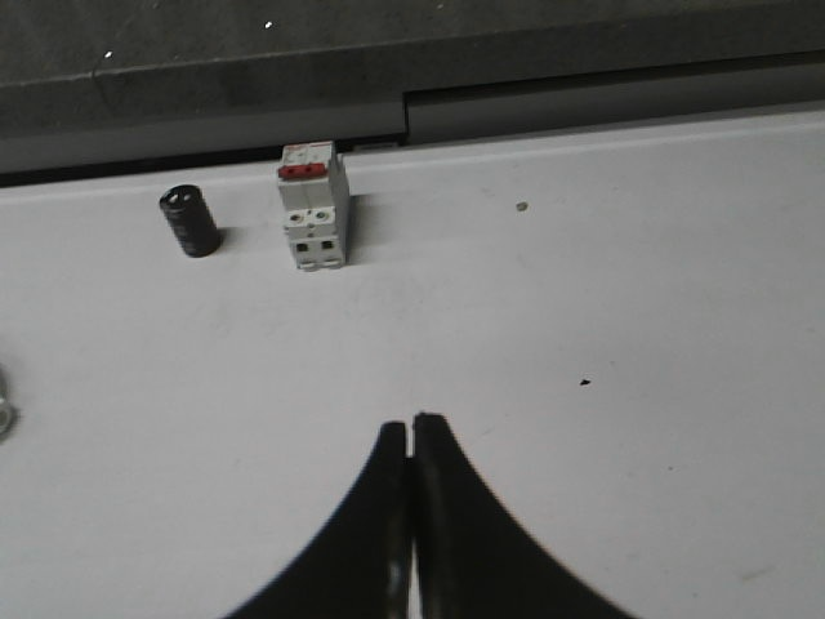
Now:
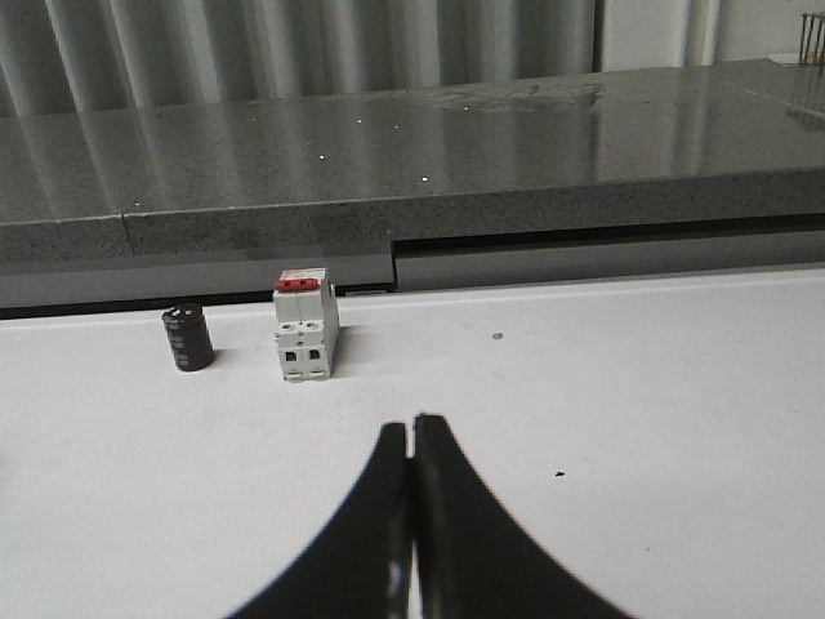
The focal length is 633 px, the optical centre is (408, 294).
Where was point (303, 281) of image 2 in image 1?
[309, 168]
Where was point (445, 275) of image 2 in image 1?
[464, 124]
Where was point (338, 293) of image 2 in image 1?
[345, 150]
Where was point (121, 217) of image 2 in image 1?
[92, 76]
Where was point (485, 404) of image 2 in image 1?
[509, 297]
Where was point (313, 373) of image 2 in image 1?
[328, 261]
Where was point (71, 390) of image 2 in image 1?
[79, 279]
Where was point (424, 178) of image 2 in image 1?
[440, 5]
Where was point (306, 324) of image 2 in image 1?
[315, 213]
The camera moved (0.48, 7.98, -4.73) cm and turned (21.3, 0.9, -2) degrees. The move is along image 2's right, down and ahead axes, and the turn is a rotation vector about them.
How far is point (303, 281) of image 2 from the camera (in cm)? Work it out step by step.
Match in image 1: (309, 168)
Lens distortion: small
Without the rotation = (309, 168) rotated by (-21.3, -0.9, 2) degrees = (300, 402)
Disparity in y = 402 - 281 = 121 px
Pixels from centre = 402 - 294 = 108 px
Depth = (focal length * move down - pixels from centre * move ahead) / disparity = (633 * 7.98 - 108 * (-4.73)) / 121 = (5051.34 - (-510.84)) / 121 = 5562.18 / 121 = 46.0 cm
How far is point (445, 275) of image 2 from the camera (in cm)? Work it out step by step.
Match in image 1: (464, 124)
Lens distortion: small
Without the rotation = (464, 124) rotated by (-21.3, -0.9, 2) degrees = (454, 365)
Disparity in y = 365 - 275 = 90 px
Pixels from centre = 365 - 294 = 71 px
Depth = (focal length * move down - pixels from centre * move ahead) / disparity = (633 * 7.98 - 71 * (-4.73)) / 90 = (5051.34 - (-335.83)) / 90 = 5387.17 / 90 = 59.9 cm
